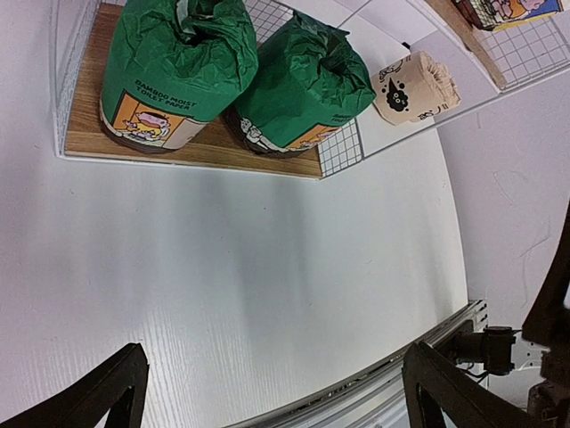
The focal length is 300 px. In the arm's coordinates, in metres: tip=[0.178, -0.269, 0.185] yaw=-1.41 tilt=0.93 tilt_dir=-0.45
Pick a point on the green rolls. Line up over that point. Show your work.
Green rolls: at (179, 72)
Spot straight below the gripper: (147, 316)
Gap right in the image ≈ -0.027 m (measured in the arm's xy plane; from this camera angle, the point appears right of the landing spot)
Gap up in the image ≈ 0.148 m
Image right, in the arm's axes = (cos(yaw), sin(yaw)) = (cos(-1.41), sin(-1.41)) = (0.160, -0.987)
Image up, in the arm's axes = (-sin(yaw), cos(yaw)) = (0.987, 0.160)
Move = gap right · image right + gap up · image up = -0.027 · (0.160, -0.987) + 0.148 · (0.987, 0.160) = (0.142, 0.050) m
Target = tip + move = (0.178, -0.269) + (0.142, 0.050) = (0.320, -0.219) m
Distance to move = √(0.142² + 0.050²) = 0.151 m
Lined up before the move (within 0.02 m)? 0.151 ≥ 0.02, so no
